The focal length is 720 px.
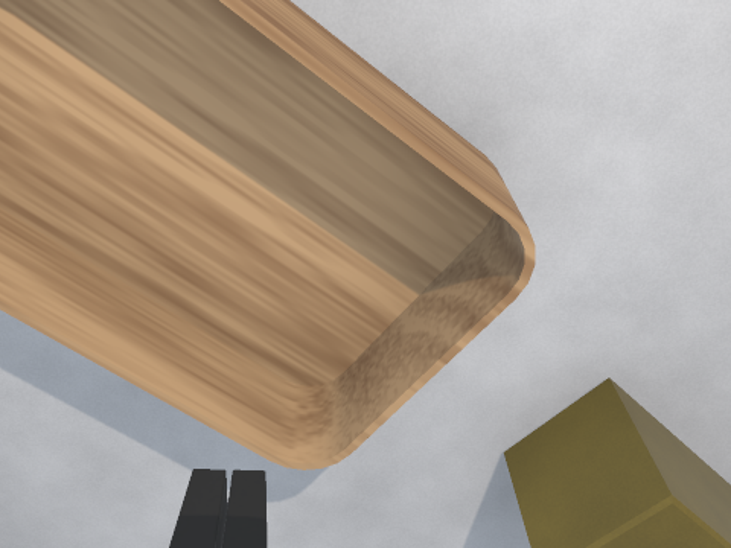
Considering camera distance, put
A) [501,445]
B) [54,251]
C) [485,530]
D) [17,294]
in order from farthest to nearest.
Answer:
1. [485,530]
2. [501,445]
3. [54,251]
4. [17,294]

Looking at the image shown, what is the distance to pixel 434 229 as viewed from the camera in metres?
0.21

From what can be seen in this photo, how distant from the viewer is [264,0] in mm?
159

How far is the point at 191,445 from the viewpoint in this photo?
252 mm

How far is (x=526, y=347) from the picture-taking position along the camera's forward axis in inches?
9.29

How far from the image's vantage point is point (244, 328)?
0.737 feet

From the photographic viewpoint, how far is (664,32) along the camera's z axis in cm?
18.8

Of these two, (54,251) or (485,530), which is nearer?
(54,251)

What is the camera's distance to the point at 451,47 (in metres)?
0.19

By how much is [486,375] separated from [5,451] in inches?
6.78

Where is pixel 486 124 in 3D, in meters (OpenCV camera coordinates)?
(0.033, -0.041, 0.198)

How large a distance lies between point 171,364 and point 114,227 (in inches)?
1.71

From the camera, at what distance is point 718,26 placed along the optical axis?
188mm

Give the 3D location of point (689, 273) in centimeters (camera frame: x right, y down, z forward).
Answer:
(9.7, 0.0, 22.4)

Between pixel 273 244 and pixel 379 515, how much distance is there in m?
0.12

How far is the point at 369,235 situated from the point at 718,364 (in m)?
0.12

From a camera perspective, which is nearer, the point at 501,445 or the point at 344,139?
the point at 344,139

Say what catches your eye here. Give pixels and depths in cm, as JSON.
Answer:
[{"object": "tray", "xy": [180, 200], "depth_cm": 20.2}, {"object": "block", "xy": [625, 484], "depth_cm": 21.0}]
